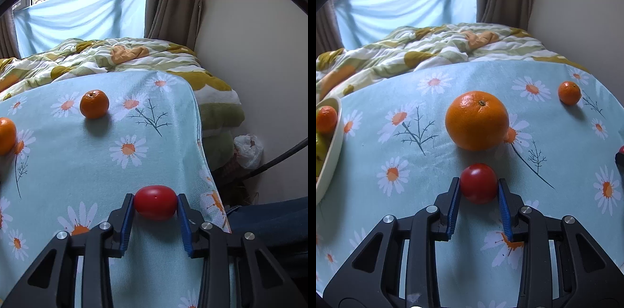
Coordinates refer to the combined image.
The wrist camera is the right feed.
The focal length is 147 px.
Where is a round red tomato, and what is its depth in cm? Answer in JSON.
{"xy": [478, 183], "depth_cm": 10.3}
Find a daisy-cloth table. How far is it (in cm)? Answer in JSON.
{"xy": [438, 78], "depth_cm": 20.0}
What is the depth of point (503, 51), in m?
0.614
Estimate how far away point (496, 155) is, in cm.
14.5
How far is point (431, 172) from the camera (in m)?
0.133
